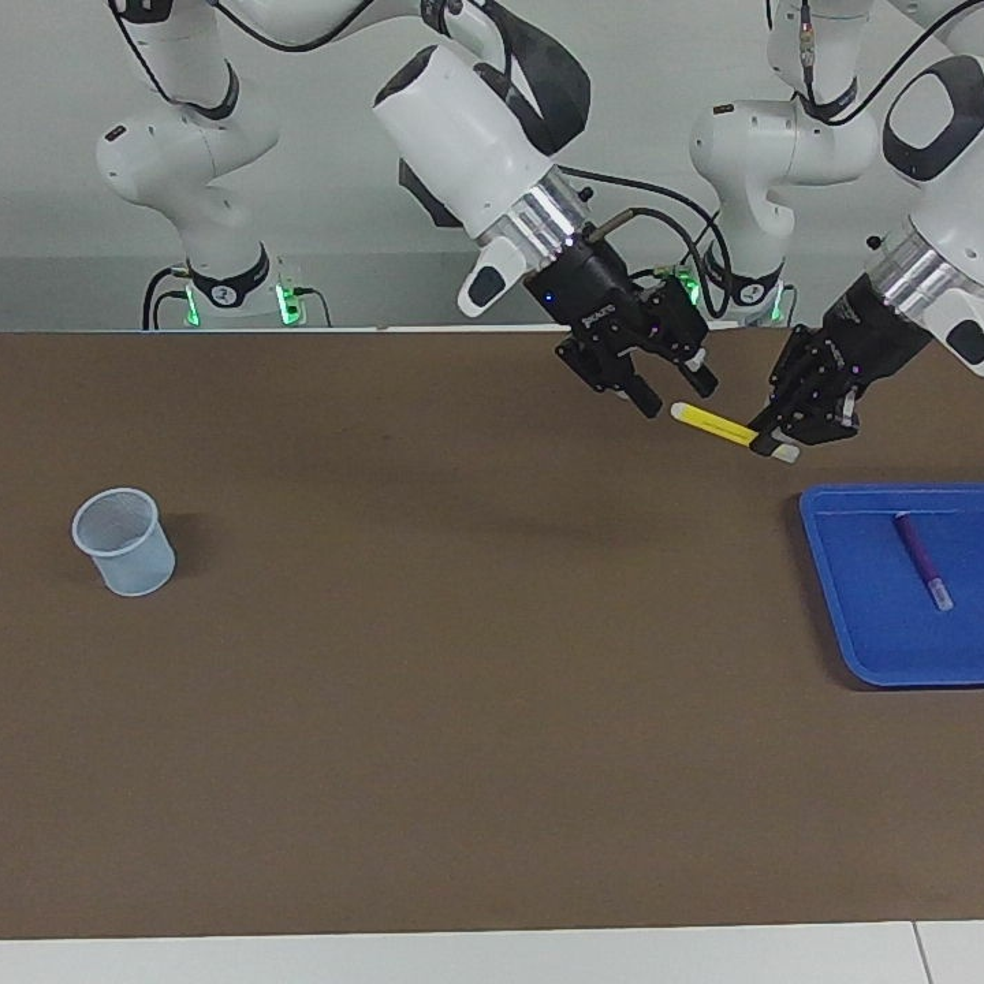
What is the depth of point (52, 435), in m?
1.110
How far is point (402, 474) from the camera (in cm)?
108.5
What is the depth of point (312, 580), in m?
0.993
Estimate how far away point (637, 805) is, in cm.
85.2
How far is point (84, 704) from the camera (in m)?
0.902
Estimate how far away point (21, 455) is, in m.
1.093
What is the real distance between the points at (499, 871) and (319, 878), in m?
0.174
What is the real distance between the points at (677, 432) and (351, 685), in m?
0.543
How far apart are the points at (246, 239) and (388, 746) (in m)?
0.780
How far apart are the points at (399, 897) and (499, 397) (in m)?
0.644
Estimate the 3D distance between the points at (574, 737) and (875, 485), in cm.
50.5
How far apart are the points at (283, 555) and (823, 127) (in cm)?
88.5
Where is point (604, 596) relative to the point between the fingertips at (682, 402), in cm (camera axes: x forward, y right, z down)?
25.4, -3.5, 20.2
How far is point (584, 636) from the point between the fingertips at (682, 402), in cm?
33.7
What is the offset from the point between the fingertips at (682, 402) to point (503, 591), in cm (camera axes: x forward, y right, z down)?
25.4, -15.4, 19.5
